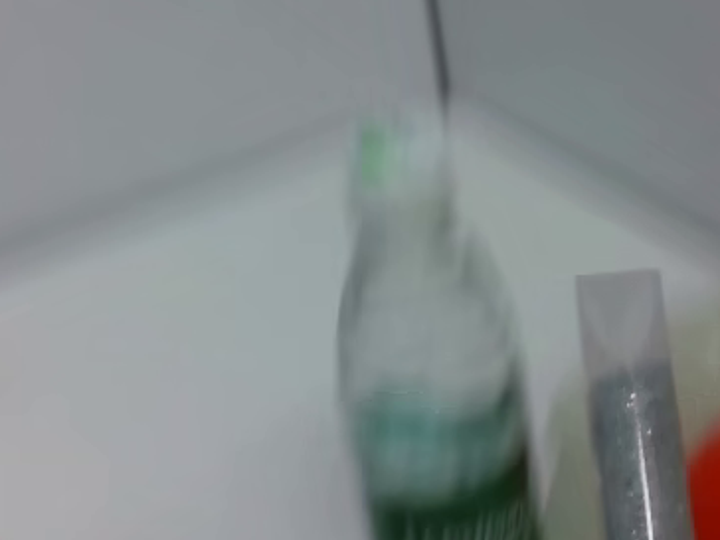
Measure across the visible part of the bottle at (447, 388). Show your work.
Real size ≈ 5.5 cm
Edges: (345, 401), (521, 379)
Apparent size = sqrt((521 - 345)^2 + (401 - 379)^2) = 177 px
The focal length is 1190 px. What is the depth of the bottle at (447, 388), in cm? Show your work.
Distance = focal length * real size / apparent size = 1190 * 5.5 / 177 = 37.0 cm
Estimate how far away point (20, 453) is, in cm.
56.6
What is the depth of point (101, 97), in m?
0.747
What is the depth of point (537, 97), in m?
0.729
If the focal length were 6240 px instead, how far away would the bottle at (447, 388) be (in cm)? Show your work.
Distance = focal length * real size / apparent size = 6240 * 5.5 / 177 = 193.9 cm
